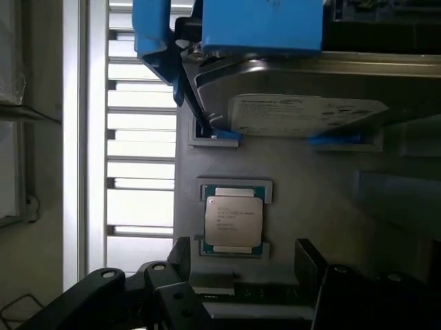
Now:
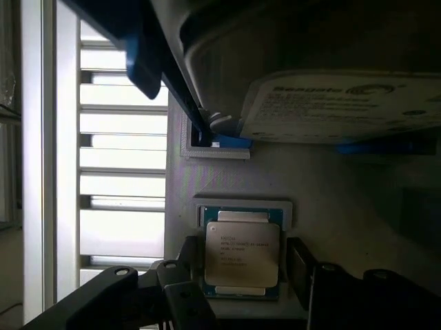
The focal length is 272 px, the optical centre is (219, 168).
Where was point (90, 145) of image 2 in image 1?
[114, 138]
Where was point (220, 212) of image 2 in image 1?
[217, 188]
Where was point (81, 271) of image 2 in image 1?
[108, 238]
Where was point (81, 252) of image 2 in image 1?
[108, 223]
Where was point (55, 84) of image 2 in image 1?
[87, 91]
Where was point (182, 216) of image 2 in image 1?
[188, 193]
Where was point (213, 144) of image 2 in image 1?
[212, 136]
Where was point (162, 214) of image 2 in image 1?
[172, 192]
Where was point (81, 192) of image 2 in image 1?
[108, 175]
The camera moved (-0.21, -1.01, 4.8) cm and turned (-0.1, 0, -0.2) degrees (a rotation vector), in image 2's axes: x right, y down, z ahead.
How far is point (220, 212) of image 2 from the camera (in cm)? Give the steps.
In image 1: (217, 188)
Lens distortion: small
Without the rotation = (217, 188) rotated by (0.1, 0, 0.2) degrees = (217, 188)
Parallax in y = 188 - 212 = -24 px
Pixels from centre = 188 - 168 = 20 px
Depth = (focal length * move down - pixels from centre * move ahead) / parallax = (272 * (-1.01) - 20 * 4.8) / (-24) = (-274.72 - 96) / (-24) = -370.72 / (-24) = 15.4 cm
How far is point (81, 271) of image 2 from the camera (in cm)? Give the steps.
In image 1: (108, 238)
Lens distortion: small
Without the rotation = (108, 238) rotated by (0.1, 0, 0.2) degrees = (108, 237)
Parallax in y = 237 - 271 = -34 px
Pixels from centre = 237 - 168 = 69 px
Depth = (focal length * move down - pixels from centre * move ahead) / parallax = (272 * (-1.01) - 69 * 4.8) / (-34) = (-274.72 - 331.2) / (-34) = -605.92 / (-34) = 17.8 cm
